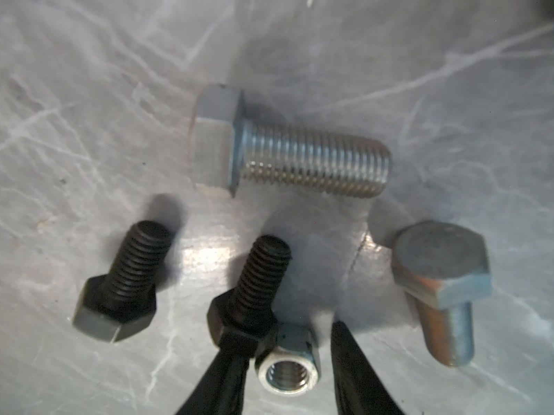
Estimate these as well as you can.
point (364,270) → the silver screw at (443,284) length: 2.9 centimetres
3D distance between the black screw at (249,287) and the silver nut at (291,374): 4.5 centimetres
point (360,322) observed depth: 9.6 centimetres
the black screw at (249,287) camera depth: 7.8 centimetres
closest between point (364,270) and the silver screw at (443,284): The silver screw at (443,284)
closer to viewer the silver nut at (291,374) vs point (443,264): Point (443,264)
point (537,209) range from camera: 7.3 centimetres
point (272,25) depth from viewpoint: 6.1 centimetres
